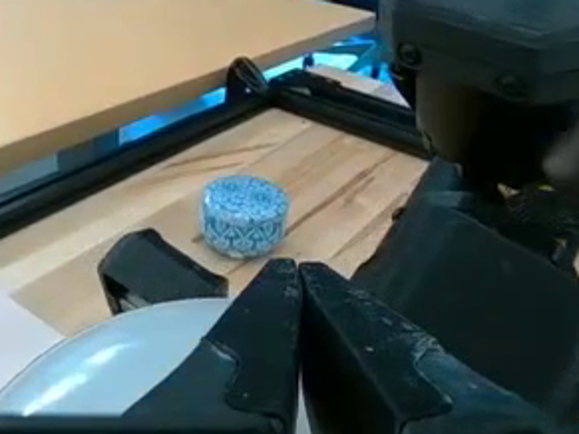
Of pixel (160, 104) and pixel (287, 359), the lower depth value goes to pixel (287, 359).
Pixel (166, 277) lies at roughly 19 cm from the camera.
The z-distance from the camera to pixel (94, 305) is 39 cm.
Along the optical axis, pixel (146, 295) is offset behind pixel (520, 48) by 3 cm.
The distance of pixel (146, 295) from pixel (287, 359) is about 12 cm.
